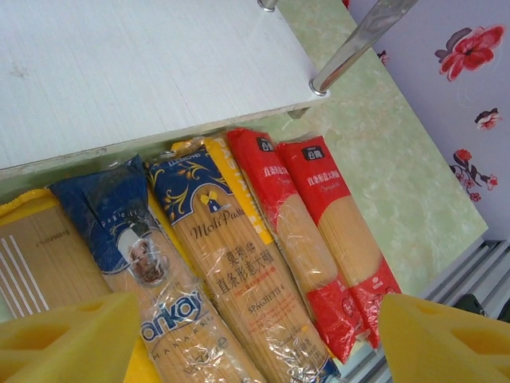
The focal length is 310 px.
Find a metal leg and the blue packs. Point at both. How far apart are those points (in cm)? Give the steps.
Metal leg: pixel (358, 40), depth ≈ 37.9 cm
Blue packs: pixel (231, 263), depth ≈ 30.6 cm
Difference across the image ≈ 29.6 cm
Depth difference = 37.9 - 30.6 = 7.3 cm
Distance = √(difference across the image² + depth difference²) = √(29.6² + 7.3²) = 30.5 cm
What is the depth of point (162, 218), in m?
0.316
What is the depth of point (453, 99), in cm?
65.5
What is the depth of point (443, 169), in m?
0.648
